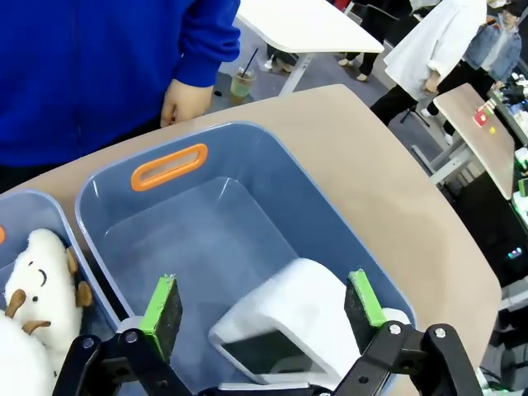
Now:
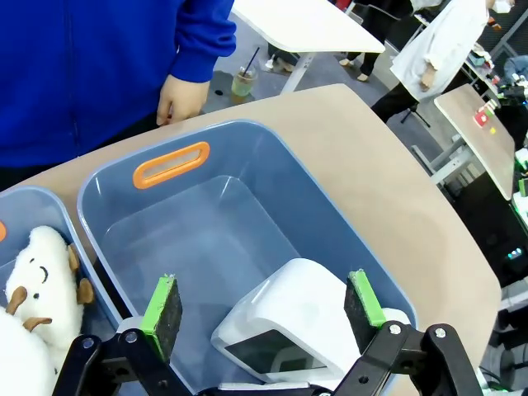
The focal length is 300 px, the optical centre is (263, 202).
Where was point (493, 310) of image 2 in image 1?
[493, 310]
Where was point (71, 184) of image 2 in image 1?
[69, 186]
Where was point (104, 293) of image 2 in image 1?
[102, 296]
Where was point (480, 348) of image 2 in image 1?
[480, 348]
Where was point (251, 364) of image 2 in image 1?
[249, 364]
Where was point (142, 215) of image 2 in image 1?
[140, 217]
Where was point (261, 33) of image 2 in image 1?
[260, 34]
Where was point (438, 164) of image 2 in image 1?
[438, 164]
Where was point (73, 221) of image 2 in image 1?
[71, 224]
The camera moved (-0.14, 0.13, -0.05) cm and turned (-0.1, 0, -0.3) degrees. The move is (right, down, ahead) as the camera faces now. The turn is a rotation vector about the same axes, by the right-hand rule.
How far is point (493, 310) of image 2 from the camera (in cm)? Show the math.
In image 1: (493, 310)
Lens distortion: too large to triangulate
Depth: about 45.6 cm
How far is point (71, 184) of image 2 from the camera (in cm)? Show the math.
In image 1: (69, 186)
Lens distortion: too large to triangulate
Depth: about 27.8 cm
